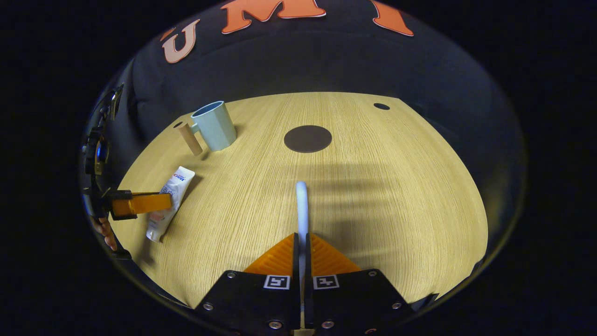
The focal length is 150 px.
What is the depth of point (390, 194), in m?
0.167
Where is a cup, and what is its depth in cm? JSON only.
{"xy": [213, 126], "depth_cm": 22.2}
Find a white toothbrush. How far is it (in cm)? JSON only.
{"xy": [301, 206], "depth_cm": 15.5}
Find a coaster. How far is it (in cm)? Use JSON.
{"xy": [308, 138], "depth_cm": 26.0}
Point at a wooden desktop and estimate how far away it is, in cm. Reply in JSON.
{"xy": [382, 186], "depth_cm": 17.7}
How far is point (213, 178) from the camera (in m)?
0.215
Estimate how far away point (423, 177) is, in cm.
17.6
